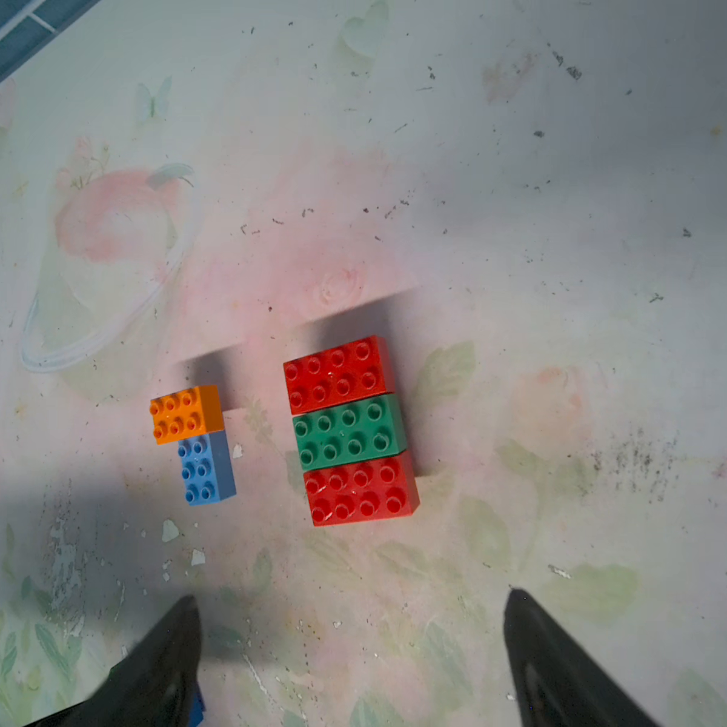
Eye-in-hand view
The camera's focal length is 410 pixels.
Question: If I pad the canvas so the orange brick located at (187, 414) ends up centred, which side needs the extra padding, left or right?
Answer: left

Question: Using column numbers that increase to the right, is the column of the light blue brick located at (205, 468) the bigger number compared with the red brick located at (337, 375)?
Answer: no

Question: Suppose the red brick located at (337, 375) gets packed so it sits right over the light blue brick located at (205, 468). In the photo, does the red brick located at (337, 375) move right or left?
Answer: left

